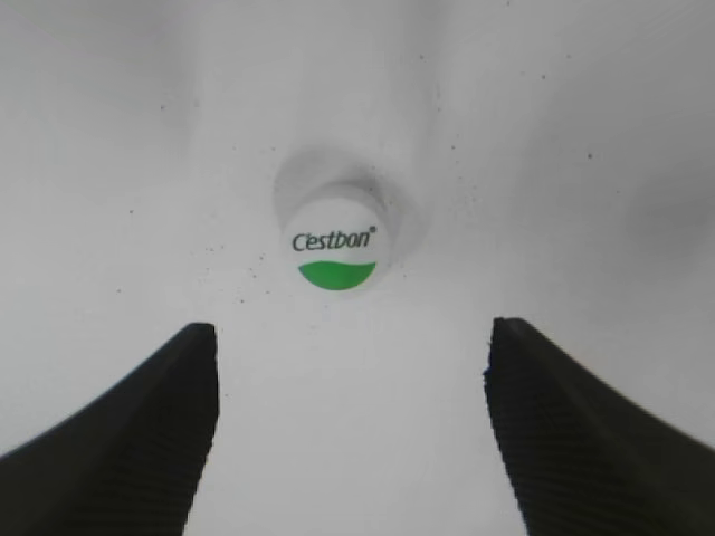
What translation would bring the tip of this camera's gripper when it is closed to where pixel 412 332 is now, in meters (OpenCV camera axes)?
(0.016, -0.002, 0.029)

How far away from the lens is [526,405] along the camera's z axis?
0.320ft

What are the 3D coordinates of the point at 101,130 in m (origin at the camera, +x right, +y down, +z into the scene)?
(-0.065, -0.030, 0.139)

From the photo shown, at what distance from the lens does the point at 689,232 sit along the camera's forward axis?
0.135 m

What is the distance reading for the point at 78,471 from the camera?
0.223 feet

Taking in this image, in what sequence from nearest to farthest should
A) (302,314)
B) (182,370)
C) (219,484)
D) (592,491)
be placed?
(592,491)
(182,370)
(302,314)
(219,484)

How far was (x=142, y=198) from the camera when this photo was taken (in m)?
0.144

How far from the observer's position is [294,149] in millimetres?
136

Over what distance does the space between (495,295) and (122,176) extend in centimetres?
10.2

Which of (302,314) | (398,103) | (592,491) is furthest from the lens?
(302,314)

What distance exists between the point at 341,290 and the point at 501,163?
0.164 ft

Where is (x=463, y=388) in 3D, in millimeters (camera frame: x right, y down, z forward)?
(29, 39, 154)

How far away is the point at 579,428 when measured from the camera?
0.078 meters

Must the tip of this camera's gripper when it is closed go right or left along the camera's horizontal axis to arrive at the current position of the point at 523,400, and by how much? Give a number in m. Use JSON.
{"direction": "right", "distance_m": 0.031}

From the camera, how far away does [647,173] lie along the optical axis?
0.430 feet

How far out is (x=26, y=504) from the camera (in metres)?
0.061

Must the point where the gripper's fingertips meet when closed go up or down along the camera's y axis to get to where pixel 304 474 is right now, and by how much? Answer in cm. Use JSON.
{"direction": "down", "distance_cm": 4.4}

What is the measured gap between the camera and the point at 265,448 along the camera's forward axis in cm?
16.7

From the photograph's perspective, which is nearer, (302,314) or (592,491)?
(592,491)

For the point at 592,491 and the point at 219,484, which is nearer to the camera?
the point at 592,491

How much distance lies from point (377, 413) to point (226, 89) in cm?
9.8

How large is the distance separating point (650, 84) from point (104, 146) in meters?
0.132

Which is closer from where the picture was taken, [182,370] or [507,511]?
[182,370]

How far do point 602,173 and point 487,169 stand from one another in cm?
2.7

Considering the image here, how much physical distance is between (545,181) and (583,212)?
12 millimetres

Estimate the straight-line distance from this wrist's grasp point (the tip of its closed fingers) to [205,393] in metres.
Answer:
0.032

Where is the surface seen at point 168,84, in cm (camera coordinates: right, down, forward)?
(-4.6, -4.0, 13.3)
